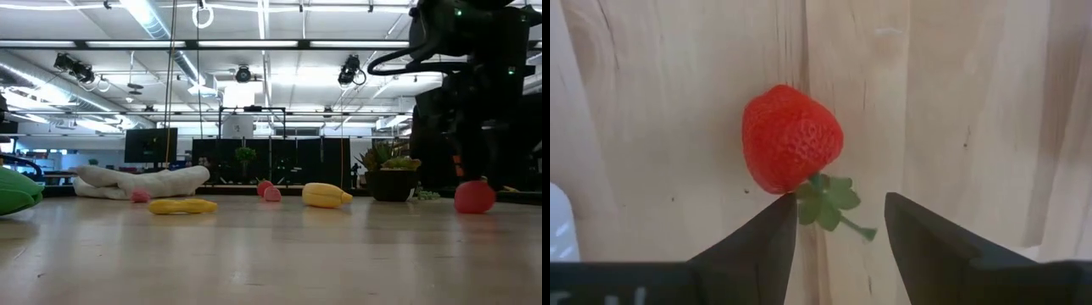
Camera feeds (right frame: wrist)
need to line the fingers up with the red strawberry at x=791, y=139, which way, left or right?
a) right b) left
b
